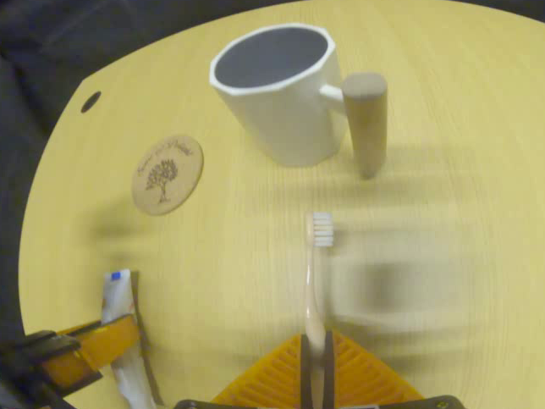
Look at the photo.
How far is the white cup seen at (278, 102) away from the spot at (396, 120)? In mm, please. Roughly is fine. Write numbers in words.
one hundred fourteen millimetres
How far is the spot at (397, 192) away from the spot at (148, 93)? In mm, please. Roughly is fine. Write numbers in words.
three hundred eighteen millimetres
How far is the spot at (521, 203) away from the spot at (392, 51)? In mm, please. Roughly is fine. Write numbers in words.
two hundred five millimetres
How far is the spot at (137, 362) away from the spot at (454, 275)? In mm, please. Roughly is fine. Write numbers in words.
two hundred forty-six millimetres
Camera distance of the spot at (396, 120)? In mm, please. Roughly is fine. Write numbers in words.
one hundred ninety-four millimetres
What distance is the white cup seen at (278, 102) from the camera at? In mm, please. Roughly is fine. Write numbers in words.
one hundred twenty-nine millimetres
